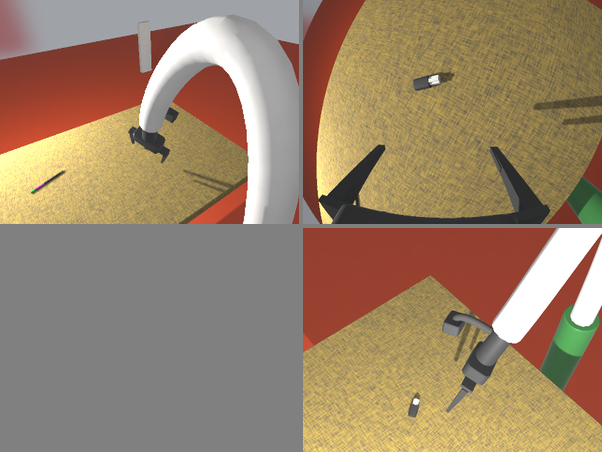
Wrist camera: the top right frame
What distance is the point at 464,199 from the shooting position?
0.653 ft

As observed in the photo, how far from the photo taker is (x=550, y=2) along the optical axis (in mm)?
159

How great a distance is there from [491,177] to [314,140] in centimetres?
273.3

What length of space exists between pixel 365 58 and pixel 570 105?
36.7 cm

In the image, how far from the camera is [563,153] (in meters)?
0.161

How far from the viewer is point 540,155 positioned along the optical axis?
17.1 centimetres

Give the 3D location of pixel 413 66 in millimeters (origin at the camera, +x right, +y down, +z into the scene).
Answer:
(-62, -73, 222)

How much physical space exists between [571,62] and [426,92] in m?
0.222

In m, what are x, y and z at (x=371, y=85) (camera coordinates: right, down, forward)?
(-0.151, -0.049, 0.247)

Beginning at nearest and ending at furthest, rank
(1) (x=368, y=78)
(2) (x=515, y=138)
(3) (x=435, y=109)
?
(2) (x=515, y=138)
(3) (x=435, y=109)
(1) (x=368, y=78)

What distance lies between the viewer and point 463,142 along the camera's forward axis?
7.89 inches

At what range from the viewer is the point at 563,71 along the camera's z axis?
0.531ft

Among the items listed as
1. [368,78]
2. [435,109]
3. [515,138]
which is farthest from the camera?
[368,78]

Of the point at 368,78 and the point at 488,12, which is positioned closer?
the point at 488,12

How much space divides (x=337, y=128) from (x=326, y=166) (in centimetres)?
16.2

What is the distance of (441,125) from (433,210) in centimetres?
14.9

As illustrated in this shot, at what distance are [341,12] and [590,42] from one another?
2.801 metres

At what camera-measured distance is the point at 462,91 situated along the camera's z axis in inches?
7.91

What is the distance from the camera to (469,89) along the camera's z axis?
0.198m

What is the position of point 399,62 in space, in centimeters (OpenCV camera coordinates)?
(-8.8, -8.4, 22.9)

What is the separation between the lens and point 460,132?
0.661ft

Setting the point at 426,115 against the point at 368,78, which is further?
the point at 368,78
